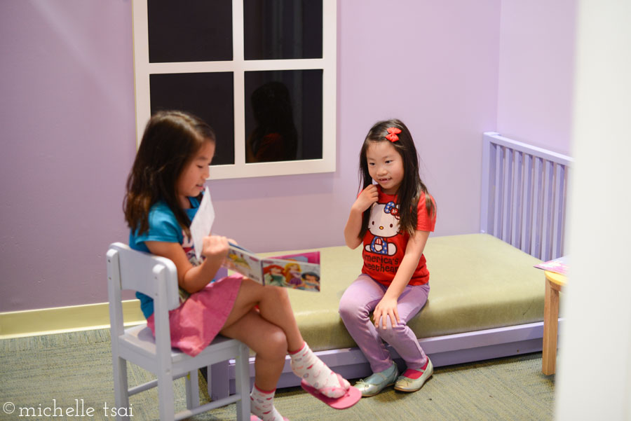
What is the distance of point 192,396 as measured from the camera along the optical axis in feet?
6.86

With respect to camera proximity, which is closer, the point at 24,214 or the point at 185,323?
the point at 185,323

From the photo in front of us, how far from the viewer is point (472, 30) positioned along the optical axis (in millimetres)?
3150

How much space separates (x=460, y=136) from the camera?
3246 millimetres

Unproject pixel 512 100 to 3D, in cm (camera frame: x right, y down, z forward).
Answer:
(90, -50, 317)

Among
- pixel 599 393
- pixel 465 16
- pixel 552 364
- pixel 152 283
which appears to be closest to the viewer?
pixel 599 393

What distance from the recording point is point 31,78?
8.63 ft

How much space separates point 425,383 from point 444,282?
16.4 inches

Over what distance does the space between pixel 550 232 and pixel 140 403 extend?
1.78m

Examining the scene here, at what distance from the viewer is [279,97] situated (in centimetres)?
291

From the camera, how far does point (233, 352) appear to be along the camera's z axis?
183cm

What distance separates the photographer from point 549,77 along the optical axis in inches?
115

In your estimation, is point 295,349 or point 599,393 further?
point 295,349

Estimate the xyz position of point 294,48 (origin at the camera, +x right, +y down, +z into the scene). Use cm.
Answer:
(-9, -68, 289)

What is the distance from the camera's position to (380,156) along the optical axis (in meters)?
2.25

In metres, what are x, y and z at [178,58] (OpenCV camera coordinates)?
(-0.55, -0.61, 2.76)

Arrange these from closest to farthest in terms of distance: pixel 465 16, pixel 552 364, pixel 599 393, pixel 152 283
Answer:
pixel 599 393
pixel 152 283
pixel 552 364
pixel 465 16

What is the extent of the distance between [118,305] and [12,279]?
1158mm

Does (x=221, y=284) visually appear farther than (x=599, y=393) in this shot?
Yes

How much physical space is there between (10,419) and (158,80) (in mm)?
1355

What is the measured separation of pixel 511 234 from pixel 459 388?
43.0 inches

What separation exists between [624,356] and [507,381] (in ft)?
4.77

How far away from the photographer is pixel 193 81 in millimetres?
2795
